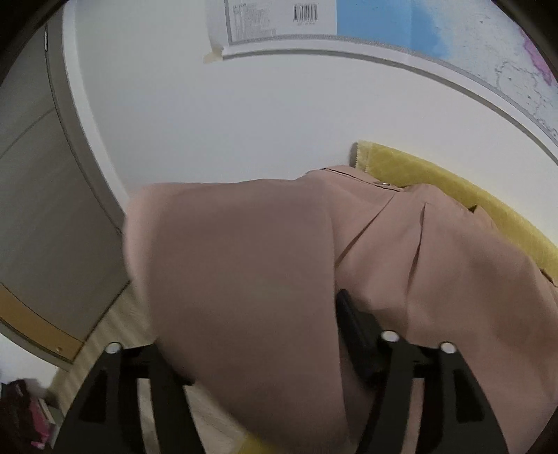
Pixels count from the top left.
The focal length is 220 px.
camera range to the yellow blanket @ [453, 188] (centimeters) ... 18
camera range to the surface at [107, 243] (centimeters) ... 75
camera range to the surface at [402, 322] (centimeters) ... 9
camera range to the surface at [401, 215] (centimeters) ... 14
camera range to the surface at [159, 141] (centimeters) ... 39
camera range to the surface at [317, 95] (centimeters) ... 20
